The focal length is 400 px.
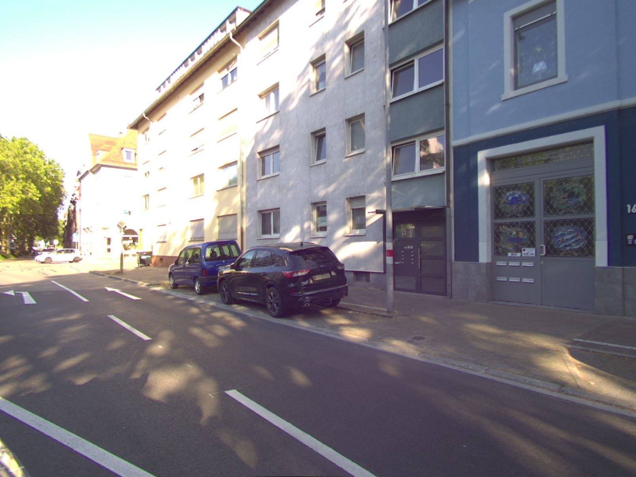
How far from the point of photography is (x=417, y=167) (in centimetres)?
1214

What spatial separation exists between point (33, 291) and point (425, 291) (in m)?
13.4

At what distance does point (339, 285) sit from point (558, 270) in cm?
495

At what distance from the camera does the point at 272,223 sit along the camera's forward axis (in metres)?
18.3

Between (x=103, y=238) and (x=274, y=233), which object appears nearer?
(x=274, y=233)

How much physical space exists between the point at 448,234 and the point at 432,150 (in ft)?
14.6

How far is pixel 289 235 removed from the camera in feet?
55.2

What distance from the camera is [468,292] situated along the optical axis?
1059 centimetres

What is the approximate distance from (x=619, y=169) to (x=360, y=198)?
7284 mm

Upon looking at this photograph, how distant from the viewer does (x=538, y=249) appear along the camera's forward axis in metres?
9.52

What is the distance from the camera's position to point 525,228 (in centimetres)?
981

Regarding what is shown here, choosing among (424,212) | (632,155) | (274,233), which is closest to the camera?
(632,155)

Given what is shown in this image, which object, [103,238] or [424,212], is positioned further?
[103,238]

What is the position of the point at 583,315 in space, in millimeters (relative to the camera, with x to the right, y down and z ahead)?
(5364, 1510, 8313)

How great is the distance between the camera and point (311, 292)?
8630 millimetres

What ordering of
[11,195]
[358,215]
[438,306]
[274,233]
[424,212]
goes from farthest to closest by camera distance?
[11,195] → [274,233] → [358,215] → [424,212] → [438,306]

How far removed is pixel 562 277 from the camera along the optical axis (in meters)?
9.18

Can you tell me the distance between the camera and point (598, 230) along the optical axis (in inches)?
340

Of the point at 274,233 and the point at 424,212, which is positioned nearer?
the point at 424,212

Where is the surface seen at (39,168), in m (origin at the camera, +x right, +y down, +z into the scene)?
(-43.20, -10.53, 59.46)

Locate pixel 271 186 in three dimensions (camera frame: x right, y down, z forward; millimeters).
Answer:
(-2110, -2303, 17918)

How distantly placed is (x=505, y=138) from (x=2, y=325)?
11534 mm

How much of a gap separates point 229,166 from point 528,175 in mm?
15572
